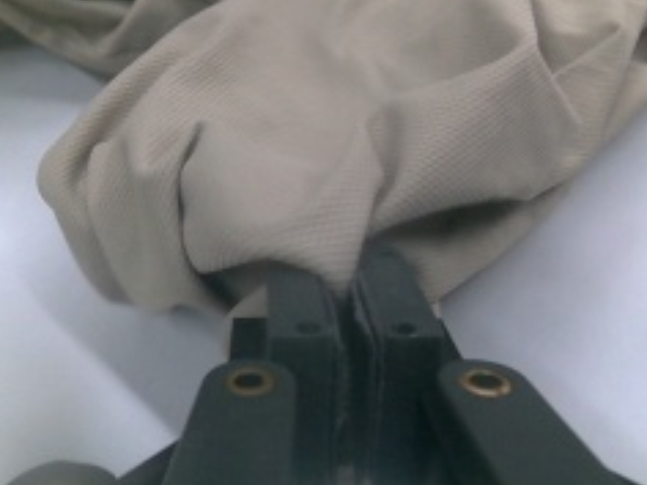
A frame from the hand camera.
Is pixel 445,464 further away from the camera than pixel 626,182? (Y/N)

N

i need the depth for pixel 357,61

0.139 meters

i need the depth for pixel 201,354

0.158 meters

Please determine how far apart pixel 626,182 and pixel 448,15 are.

0.103 meters

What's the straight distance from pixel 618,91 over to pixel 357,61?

0.076 meters

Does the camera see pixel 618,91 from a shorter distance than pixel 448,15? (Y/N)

N

